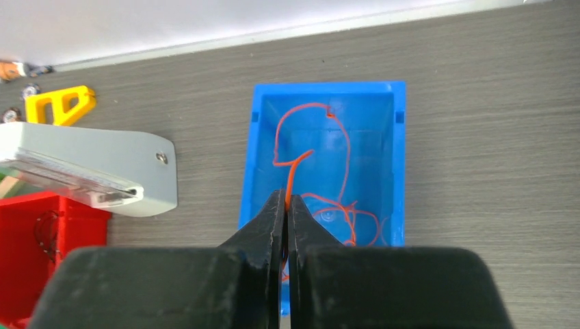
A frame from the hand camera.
**Estimate the distance between the camera and the spot at pixel x=163, y=168.
A) 0.411 m B) 0.290 m**
A) 0.411 m

**Estimate the distance between the camera and the spot at pixel x=18, y=302.
A) 0.711 m B) 1.267 m C) 0.399 m**
C) 0.399 m

**Estimate the distance between the camera and the spot at pixel x=393, y=203.
A) 0.258 m B) 0.454 m**
A) 0.258 m

**Estimate the distance between the camera and the spot at pixel x=412, y=161.
A) 1.160 m B) 0.655 m C) 0.370 m D) 2.052 m**
C) 0.370 m

**Estimate the distance between the camera and the spot at pixel x=202, y=160.
A) 0.432 m B) 0.130 m C) 0.071 m D) 0.237 m**
A) 0.432 m

**Estimate the distance between the camera and the spot at pixel x=216, y=231.
A) 0.405 m B) 0.801 m**
A) 0.405 m

**how far away is the spot at pixel x=88, y=75 from the camera in this shot
A) 0.121 m B) 0.196 m C) 0.318 m D) 0.516 m**
D) 0.516 m

